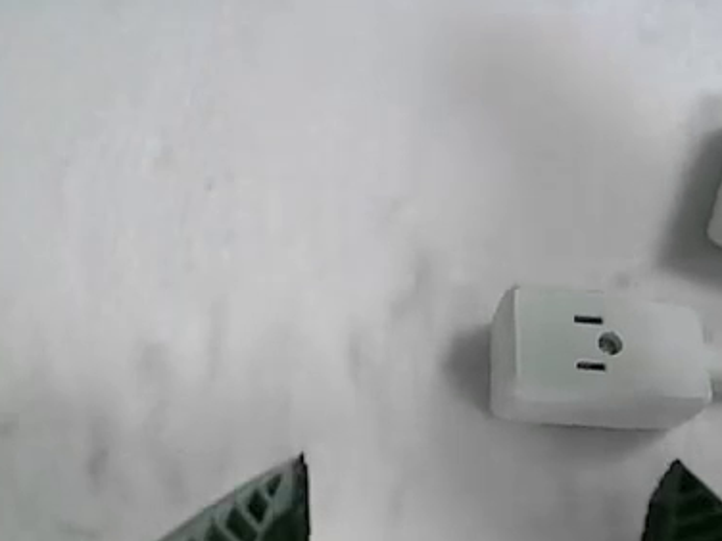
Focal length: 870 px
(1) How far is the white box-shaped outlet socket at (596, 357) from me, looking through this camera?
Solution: 20.3 cm
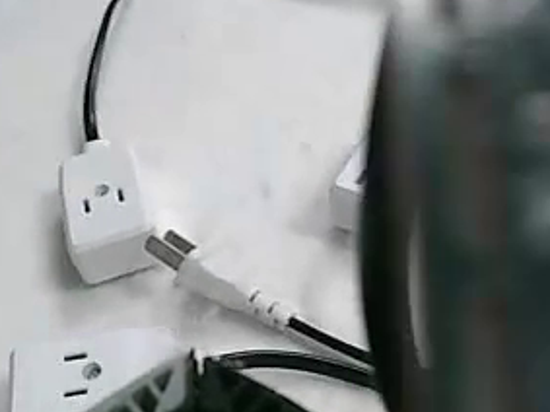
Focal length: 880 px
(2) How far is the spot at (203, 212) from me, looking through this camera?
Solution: 31.8 cm
